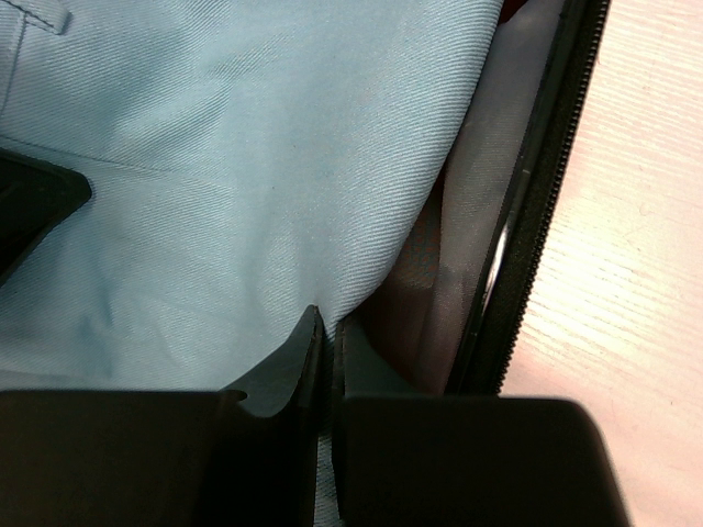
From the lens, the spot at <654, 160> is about 210 millimetres away.
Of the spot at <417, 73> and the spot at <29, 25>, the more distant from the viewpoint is the spot at <29, 25>.
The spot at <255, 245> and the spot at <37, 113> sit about 121 millimetres from each other.
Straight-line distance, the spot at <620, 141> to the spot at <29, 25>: 285 millimetres.
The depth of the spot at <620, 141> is 214 millimetres.
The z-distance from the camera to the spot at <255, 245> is 186 millimetres.
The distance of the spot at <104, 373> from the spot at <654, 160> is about 285 millimetres.
